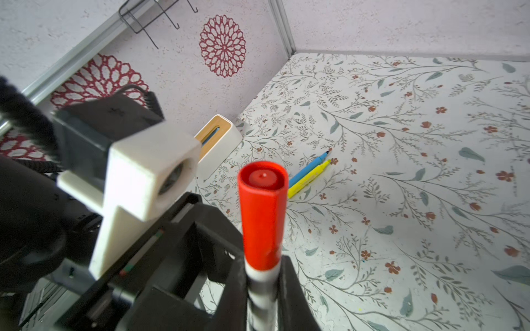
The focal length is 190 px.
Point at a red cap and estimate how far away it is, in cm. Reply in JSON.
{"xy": [262, 250], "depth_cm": 6.5}
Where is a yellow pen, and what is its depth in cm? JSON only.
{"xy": [313, 174], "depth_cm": 39.2}
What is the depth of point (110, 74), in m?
0.48
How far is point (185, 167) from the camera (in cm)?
8.6
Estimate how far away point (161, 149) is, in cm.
7.4
